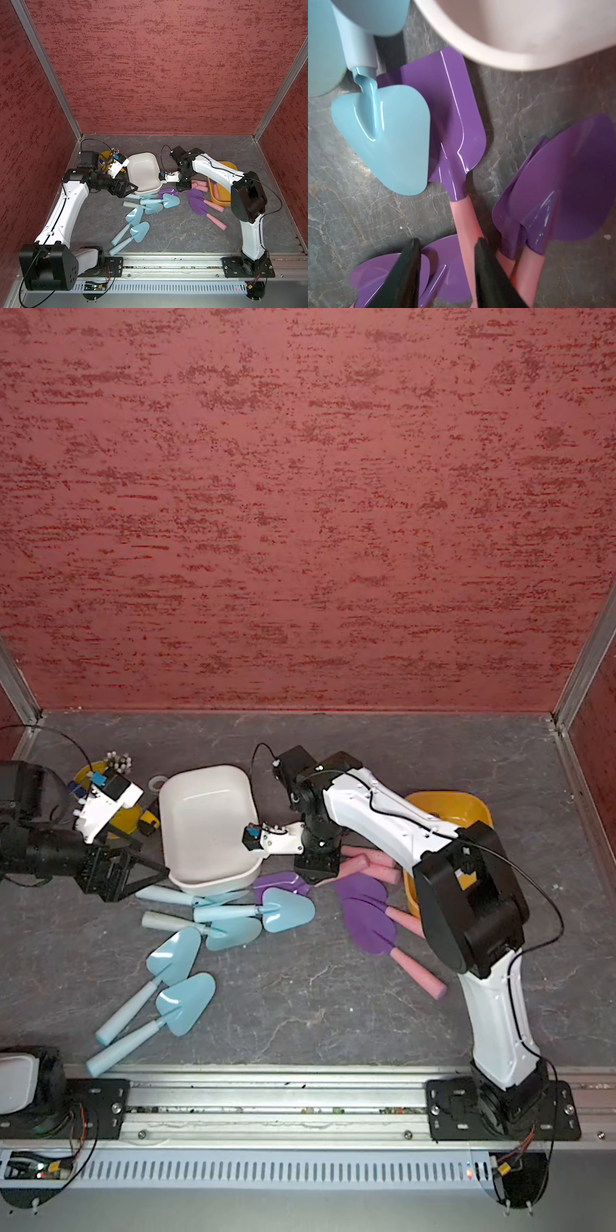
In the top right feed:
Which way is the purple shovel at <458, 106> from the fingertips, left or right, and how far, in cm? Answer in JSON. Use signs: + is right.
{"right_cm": 0.9}
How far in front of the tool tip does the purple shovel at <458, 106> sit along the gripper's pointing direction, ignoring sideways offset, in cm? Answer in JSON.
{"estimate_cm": 6.8}
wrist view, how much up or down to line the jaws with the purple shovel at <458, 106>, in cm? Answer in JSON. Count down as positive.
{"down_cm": -5.7}
